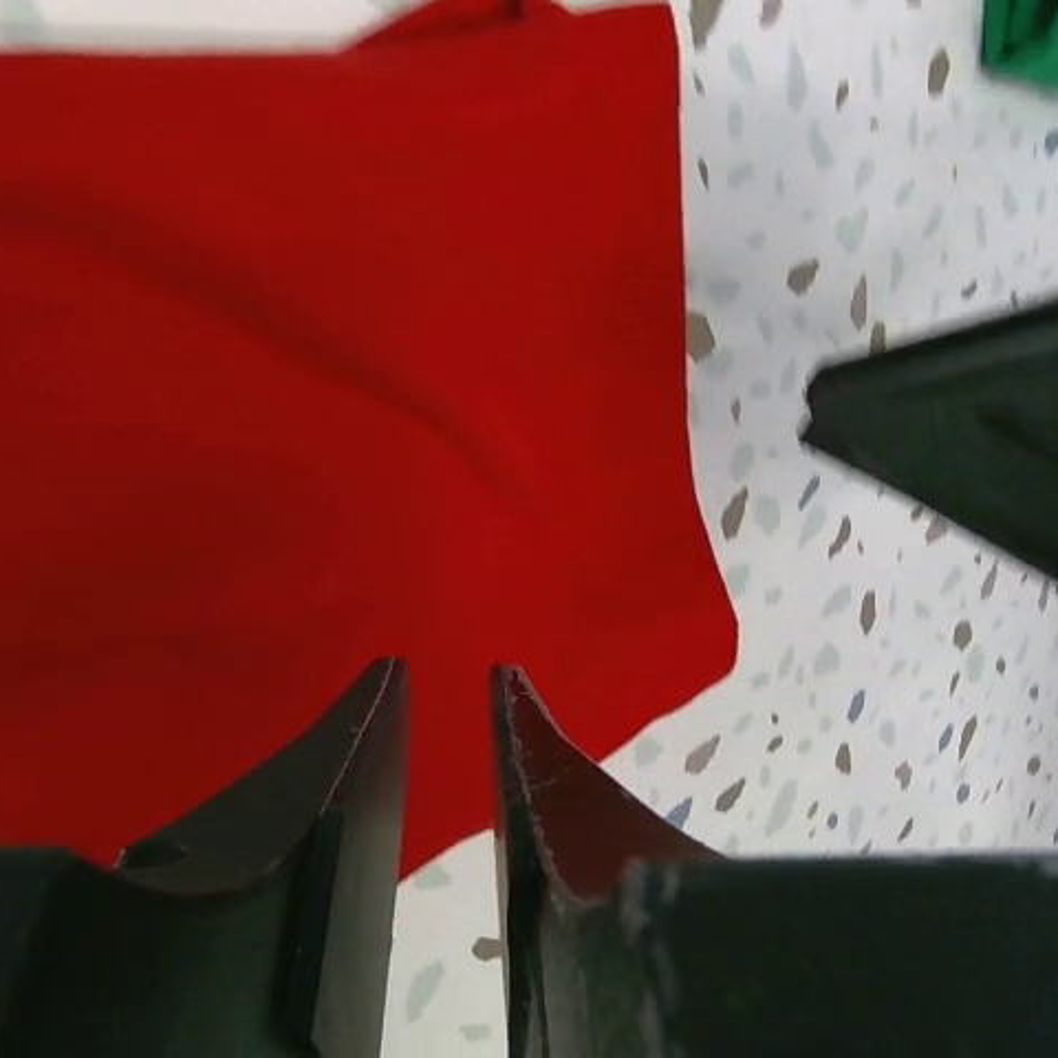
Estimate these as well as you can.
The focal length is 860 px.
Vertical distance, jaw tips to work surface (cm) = 8.8
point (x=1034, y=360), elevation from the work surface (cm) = 12.8
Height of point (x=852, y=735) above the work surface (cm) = 0.0
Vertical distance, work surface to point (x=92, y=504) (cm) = 1.9
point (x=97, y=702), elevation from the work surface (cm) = 1.7
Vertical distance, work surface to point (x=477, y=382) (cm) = 2.2
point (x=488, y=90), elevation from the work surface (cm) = 2.7
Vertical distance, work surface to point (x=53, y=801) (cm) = 1.6
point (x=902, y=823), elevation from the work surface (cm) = 0.0
